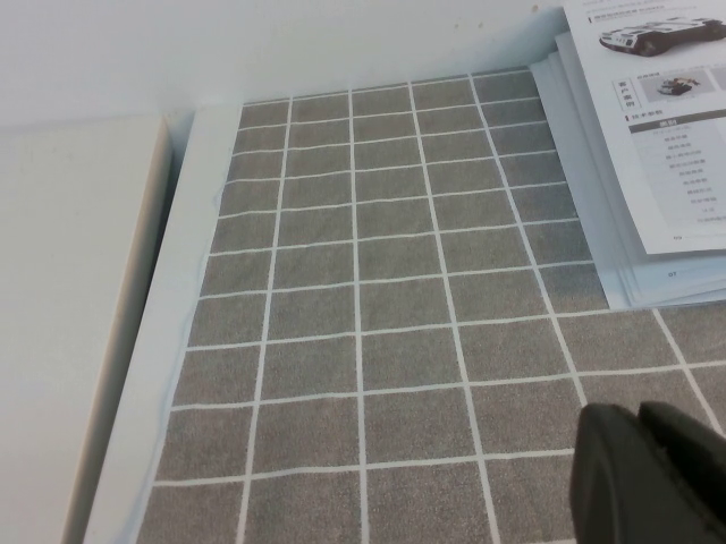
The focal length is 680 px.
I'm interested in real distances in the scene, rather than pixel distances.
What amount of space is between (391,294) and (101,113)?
1.181ft

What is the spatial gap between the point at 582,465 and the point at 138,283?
0.378 m

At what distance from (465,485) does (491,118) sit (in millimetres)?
330

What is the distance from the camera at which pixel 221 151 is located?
0.539 metres

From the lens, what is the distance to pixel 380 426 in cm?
31.5

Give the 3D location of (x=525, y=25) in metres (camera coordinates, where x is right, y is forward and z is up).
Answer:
(0.139, 0.576, 0.214)

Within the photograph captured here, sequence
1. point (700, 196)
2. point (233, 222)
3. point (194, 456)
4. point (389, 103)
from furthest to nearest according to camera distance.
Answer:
point (389, 103)
point (233, 222)
point (700, 196)
point (194, 456)

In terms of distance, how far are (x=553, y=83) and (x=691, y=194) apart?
225mm

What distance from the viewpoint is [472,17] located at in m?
0.568

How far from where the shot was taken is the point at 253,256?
16.84 inches

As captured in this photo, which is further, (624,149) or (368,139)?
(368,139)

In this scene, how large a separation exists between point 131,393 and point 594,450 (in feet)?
0.958

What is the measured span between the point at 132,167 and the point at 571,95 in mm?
350

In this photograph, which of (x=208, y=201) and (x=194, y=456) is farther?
(x=208, y=201)

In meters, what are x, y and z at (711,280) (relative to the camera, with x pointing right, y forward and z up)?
(0.179, 0.351, 0.001)

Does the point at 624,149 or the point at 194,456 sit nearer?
the point at 194,456

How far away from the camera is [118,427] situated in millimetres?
333

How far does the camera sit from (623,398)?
1.028 ft

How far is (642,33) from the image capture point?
50.0 centimetres

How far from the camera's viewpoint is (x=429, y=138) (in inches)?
20.48

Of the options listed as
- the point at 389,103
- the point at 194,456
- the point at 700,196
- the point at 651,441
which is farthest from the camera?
the point at 389,103

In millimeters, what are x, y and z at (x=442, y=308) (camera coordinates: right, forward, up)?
(46, 372, -15)

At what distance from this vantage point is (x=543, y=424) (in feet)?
1.006
